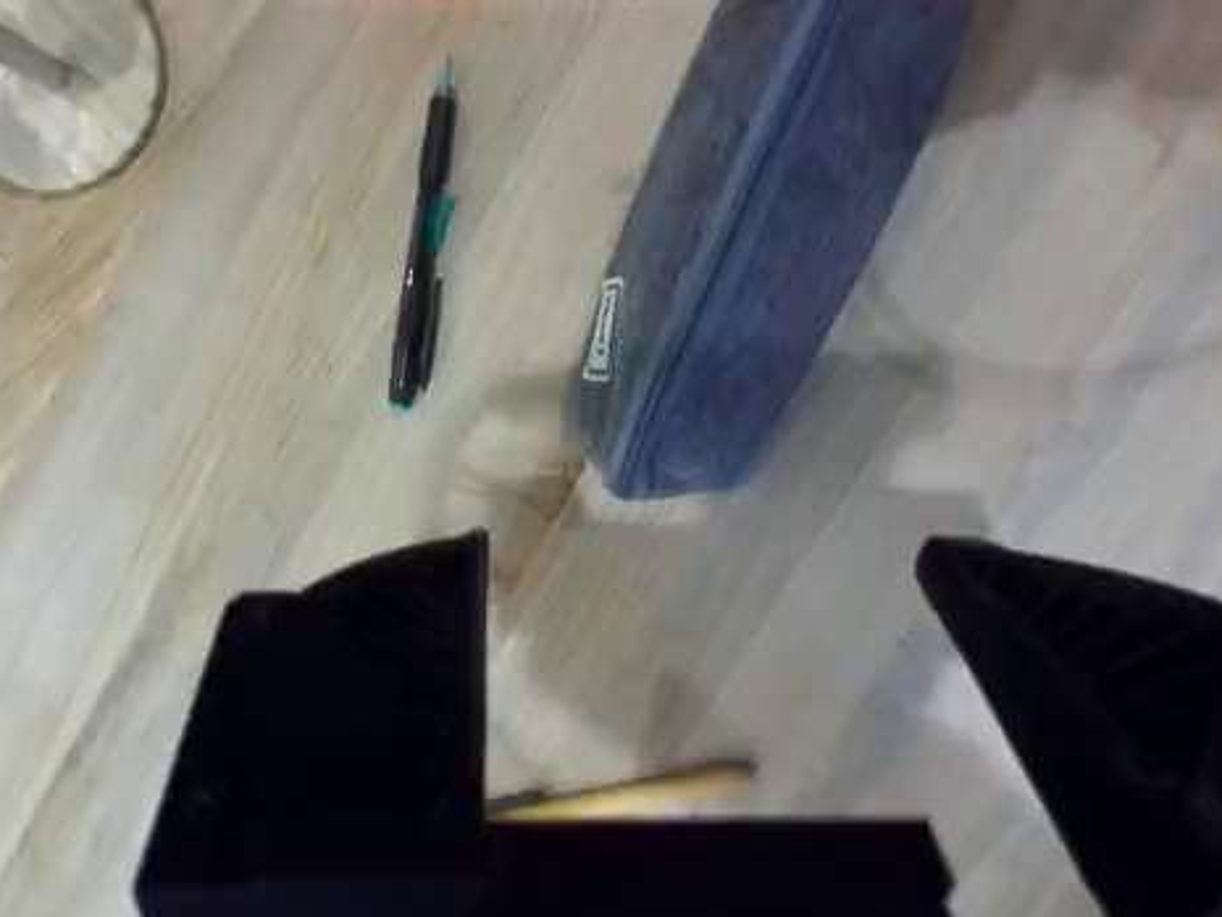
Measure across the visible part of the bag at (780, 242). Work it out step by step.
Real span ~ 8.2 cm
Endpoints: (642, 179), (855, 277)
Span in the image = sqrt((855 - 642)**2 + (277 - 179)**2) = 234 px
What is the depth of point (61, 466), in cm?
44.2
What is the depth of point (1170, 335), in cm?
34.8
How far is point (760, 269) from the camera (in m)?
0.296
